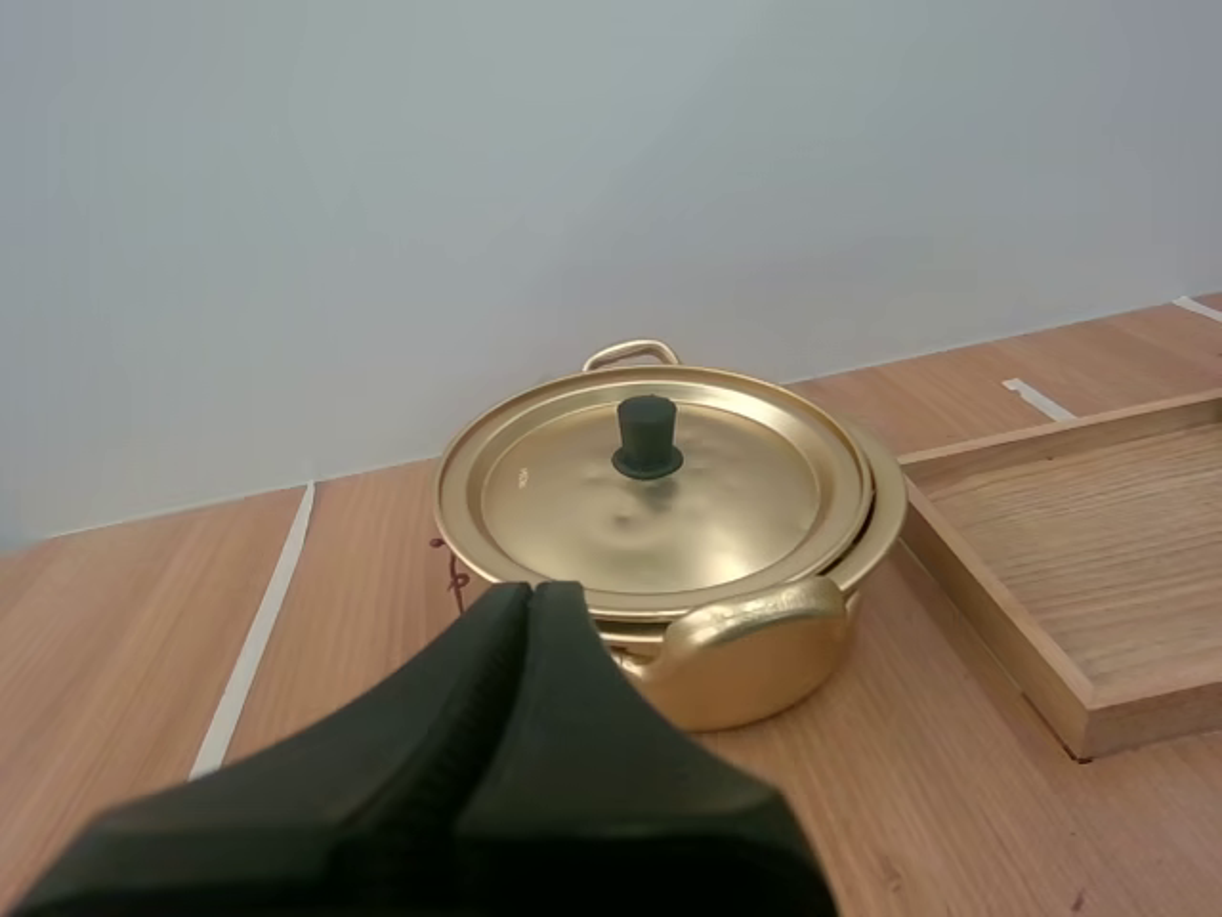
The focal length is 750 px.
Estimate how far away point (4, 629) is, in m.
0.41
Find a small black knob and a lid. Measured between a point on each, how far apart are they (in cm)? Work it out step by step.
Small black knob: at (646, 457), depth: about 28.4 cm
Lid: at (676, 488), depth: about 27.8 cm
Offset in the image plane: about 1.6 cm
Depth offset = 28.4 - 27.8 = 0.6 cm
Total distance = sqrt(offset in the image plane^2 + depth offset^2) = sqrt(1.6^2 + 0.6^2) = 1.7 cm
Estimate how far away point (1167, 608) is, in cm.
27.9
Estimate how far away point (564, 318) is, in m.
0.46
